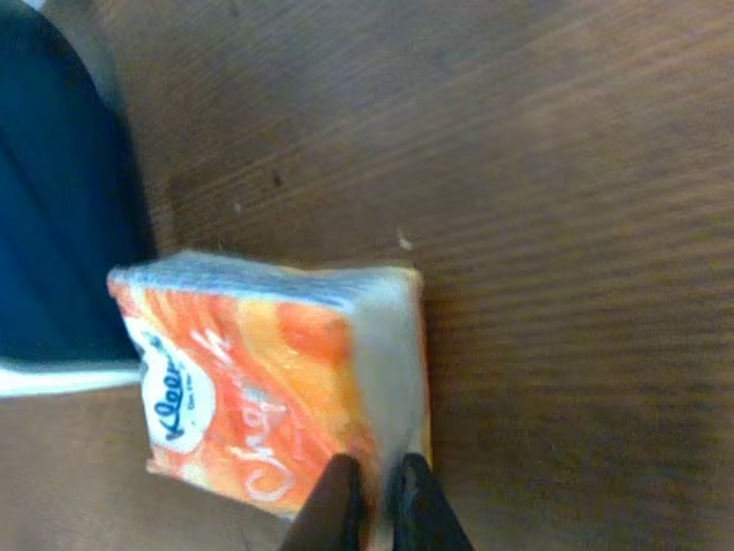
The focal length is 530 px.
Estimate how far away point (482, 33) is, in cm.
8.8
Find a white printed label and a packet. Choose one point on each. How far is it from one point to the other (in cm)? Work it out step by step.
White printed label: pixel (177, 388), depth ≈ 11.1 cm
Packet: pixel (282, 349), depth ≈ 9.0 cm
Offset across the image ≈ 2.8 cm
Depth offset = 11.1 - 9.0 = 2.1 cm
Total distance = √(offset across the image² + depth offset²) = √(2.8² + 2.1²) = 3.5 cm
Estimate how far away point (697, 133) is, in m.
0.071
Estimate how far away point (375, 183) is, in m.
0.106
